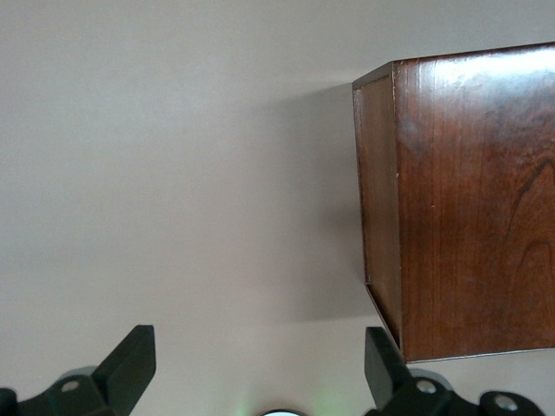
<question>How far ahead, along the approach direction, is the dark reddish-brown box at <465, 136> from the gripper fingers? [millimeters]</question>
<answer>213 mm</answer>
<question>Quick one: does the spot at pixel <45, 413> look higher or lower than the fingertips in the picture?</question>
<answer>lower</answer>
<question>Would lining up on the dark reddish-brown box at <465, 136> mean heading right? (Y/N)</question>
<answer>Y</answer>
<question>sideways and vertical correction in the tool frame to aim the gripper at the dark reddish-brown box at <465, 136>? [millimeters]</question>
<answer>right 198 mm; up 120 mm</answer>
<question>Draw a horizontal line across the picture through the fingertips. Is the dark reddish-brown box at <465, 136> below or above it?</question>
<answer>above</answer>
